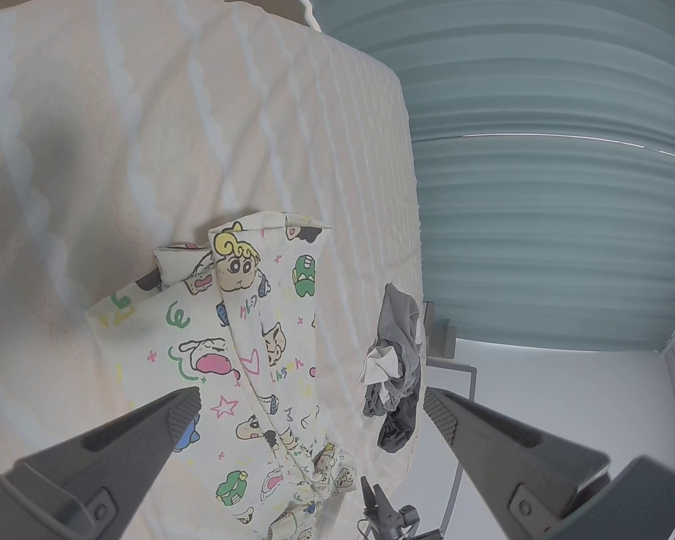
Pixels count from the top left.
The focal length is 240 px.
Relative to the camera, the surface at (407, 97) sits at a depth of 110 cm.
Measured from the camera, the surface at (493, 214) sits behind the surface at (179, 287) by 117 cm.
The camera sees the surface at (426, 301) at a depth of 197 cm.
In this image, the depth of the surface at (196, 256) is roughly 14 cm.
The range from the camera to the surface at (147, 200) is 13 cm.
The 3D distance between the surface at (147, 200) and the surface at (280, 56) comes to 26 cm.
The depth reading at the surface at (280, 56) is 24 cm.
